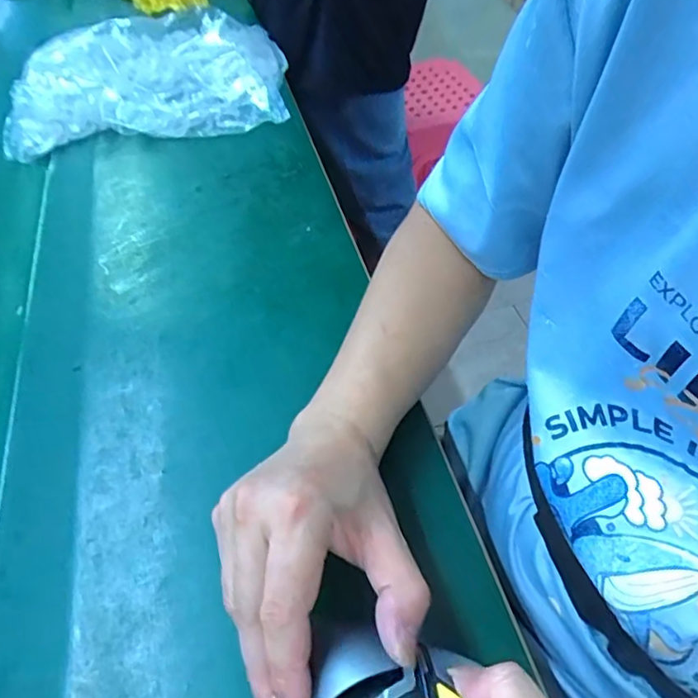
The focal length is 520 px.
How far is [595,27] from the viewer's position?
8.92 inches

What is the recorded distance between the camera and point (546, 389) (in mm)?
320

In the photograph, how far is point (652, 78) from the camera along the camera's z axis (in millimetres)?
215

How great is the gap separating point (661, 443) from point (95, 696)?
329 millimetres

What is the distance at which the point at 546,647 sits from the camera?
360 mm

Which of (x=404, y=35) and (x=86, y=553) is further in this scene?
(x=404, y=35)

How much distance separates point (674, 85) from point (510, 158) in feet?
0.290

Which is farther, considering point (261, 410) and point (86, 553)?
point (261, 410)

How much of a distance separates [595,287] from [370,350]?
14.4 cm

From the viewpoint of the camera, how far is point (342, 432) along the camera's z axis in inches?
12.12

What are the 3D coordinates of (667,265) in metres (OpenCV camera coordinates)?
(0.135, -0.035, 0.224)

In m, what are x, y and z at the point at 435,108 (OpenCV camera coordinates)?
(0.191, -0.530, 1.159)

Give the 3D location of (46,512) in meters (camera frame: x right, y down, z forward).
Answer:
(-0.199, 0.108, 0.342)

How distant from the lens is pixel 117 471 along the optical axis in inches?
14.32

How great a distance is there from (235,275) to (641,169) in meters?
0.347

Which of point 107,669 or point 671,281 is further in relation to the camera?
point 107,669

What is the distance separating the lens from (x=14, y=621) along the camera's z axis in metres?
0.304

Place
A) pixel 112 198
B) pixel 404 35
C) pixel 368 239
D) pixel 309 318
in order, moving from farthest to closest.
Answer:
pixel 368 239 > pixel 404 35 > pixel 112 198 > pixel 309 318

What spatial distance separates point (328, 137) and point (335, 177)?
2.80 inches

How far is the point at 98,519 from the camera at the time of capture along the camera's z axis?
0.341 meters

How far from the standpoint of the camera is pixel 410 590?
0.238m

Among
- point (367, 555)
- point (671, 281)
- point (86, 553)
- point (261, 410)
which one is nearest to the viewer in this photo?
point (671, 281)

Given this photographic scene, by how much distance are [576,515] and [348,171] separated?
2.456ft
